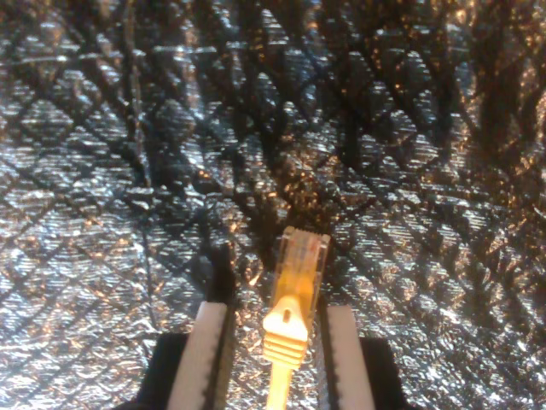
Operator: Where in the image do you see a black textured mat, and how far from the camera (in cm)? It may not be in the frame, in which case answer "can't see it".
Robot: (102, 213), 12.1 cm
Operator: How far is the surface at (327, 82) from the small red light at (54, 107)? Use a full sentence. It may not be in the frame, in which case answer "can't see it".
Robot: can't see it
